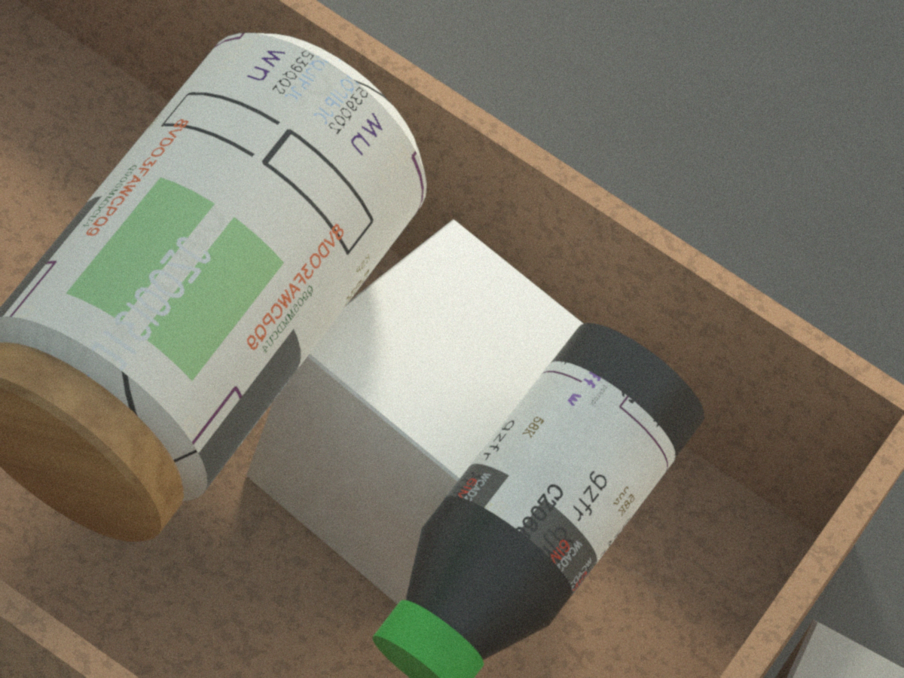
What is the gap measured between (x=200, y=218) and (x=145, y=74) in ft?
0.69

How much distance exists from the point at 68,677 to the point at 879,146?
0.45 meters

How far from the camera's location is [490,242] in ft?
3.17

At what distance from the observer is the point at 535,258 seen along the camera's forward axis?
960 mm

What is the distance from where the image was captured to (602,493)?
823 millimetres

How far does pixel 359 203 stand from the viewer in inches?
32.81

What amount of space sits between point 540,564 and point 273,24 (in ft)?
0.78

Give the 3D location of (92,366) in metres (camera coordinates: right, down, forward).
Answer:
(-0.098, 0.007, 0.789)

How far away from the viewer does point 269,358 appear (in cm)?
81.7

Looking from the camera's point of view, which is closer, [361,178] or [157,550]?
[361,178]

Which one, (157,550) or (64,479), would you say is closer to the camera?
(64,479)

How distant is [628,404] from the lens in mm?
827

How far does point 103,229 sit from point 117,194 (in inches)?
0.55

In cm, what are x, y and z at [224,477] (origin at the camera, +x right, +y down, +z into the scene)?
(-7.2, 4.4, 91.6)

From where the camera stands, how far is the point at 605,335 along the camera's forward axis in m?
0.84

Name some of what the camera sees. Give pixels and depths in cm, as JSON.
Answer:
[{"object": "box", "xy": [405, 399], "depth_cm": 86.5}, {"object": "bottle", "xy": [540, 504], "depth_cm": 81.6}]

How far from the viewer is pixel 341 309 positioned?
0.85 meters

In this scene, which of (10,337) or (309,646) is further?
(309,646)
